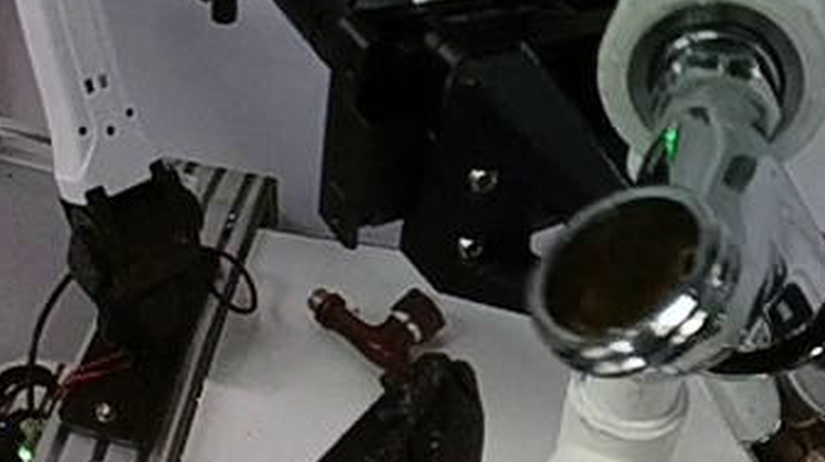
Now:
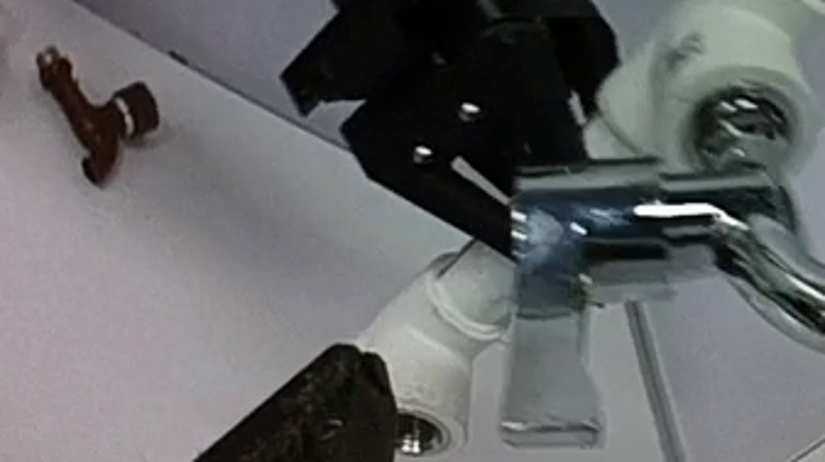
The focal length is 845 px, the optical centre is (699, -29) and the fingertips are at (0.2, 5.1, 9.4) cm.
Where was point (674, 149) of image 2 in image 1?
[637, 128]
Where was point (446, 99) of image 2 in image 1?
[453, 173]
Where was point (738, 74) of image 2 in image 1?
[654, 0]
